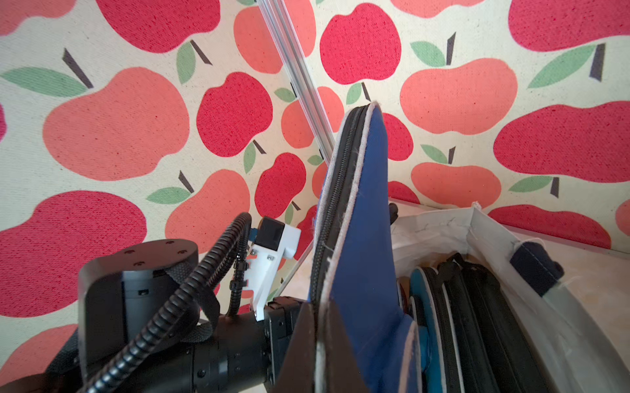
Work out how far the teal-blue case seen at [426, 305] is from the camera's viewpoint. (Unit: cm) 28.5 cm
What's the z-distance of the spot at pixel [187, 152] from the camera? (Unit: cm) 42.3 cm
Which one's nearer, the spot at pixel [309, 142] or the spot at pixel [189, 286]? The spot at pixel [189, 286]
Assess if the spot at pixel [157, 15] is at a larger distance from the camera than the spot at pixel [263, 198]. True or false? False
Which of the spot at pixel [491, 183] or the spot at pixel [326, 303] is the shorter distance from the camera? The spot at pixel [326, 303]
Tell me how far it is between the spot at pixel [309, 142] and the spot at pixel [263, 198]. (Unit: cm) 21.0 cm
